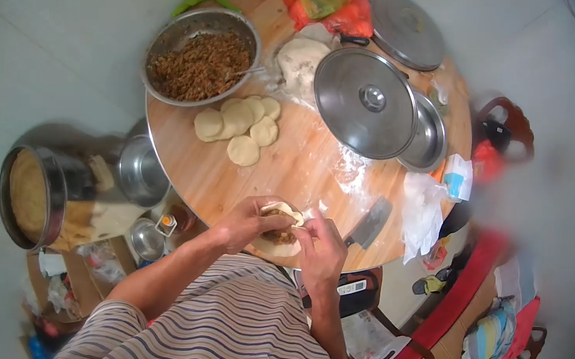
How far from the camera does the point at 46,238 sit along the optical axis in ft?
1.489

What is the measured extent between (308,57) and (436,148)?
0.549m

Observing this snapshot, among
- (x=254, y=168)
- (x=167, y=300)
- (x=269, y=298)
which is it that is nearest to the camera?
(x=167, y=300)

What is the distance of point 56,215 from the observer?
1.682 feet

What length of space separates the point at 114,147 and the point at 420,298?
2250mm

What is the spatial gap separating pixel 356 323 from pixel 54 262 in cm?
172.0

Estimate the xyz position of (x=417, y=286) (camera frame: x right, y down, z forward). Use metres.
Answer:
(1.007, 0.786, 1.487)

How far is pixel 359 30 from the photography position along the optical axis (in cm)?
75.0

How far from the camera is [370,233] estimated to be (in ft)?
2.397

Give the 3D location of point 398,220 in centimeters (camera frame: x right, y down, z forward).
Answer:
(39.3, 14.1, 76.8)

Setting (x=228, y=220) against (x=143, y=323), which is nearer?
(x=143, y=323)

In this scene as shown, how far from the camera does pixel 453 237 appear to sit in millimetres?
1409

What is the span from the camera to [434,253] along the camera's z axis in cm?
121.4

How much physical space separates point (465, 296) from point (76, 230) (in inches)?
87.62

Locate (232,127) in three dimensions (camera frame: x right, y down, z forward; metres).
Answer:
(-0.159, -0.154, 0.685)

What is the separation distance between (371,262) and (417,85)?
2.309ft

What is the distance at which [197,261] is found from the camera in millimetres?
334

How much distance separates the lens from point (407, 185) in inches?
29.19

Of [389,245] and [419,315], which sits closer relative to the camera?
[389,245]

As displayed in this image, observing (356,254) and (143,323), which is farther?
(356,254)

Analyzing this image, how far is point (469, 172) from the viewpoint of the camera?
2.288 ft

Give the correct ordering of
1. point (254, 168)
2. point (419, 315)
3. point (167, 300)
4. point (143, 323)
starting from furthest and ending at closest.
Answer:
1. point (419, 315)
2. point (254, 168)
3. point (167, 300)
4. point (143, 323)

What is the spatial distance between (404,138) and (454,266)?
60.76 inches
